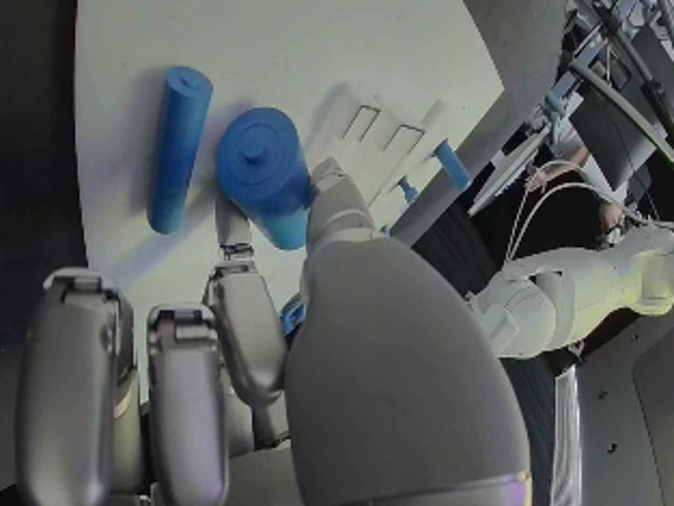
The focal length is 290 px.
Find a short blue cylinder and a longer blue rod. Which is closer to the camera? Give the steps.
Short blue cylinder: pixel (268, 169), depth ~ 10.2 cm
Longer blue rod: pixel (177, 149), depth ~ 8.1 cm
Depths: 8.1 < 10.2
Answer: longer blue rod
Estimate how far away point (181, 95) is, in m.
0.069
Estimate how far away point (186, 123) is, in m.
0.076
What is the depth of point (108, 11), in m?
0.051
